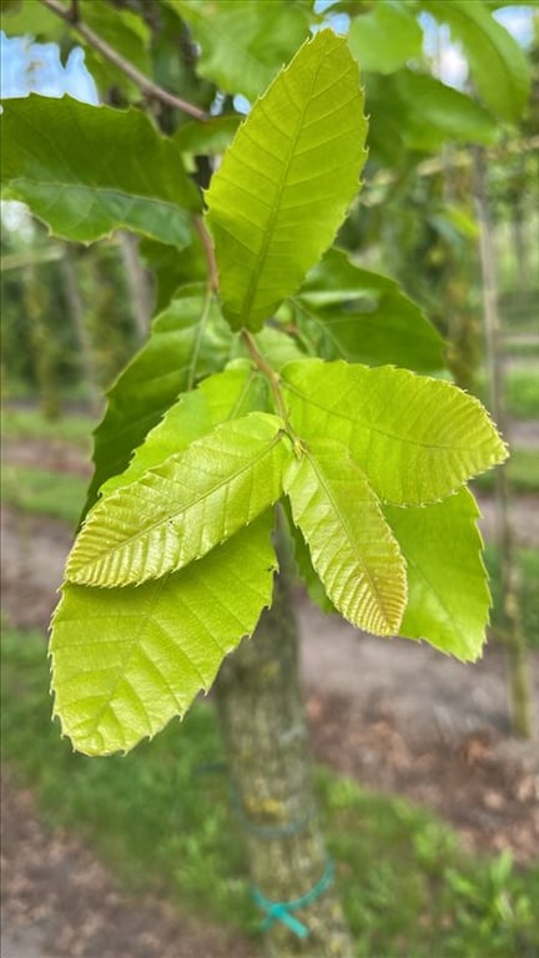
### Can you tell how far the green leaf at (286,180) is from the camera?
15.7 in or so.

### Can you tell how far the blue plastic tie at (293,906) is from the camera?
34.2 in or so.

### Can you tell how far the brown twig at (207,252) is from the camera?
19.7 in or so.

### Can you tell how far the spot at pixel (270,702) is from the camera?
30.9 in or so.

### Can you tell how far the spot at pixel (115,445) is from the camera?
17.8 in or so.

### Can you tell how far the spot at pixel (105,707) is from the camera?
14.4 in or so.

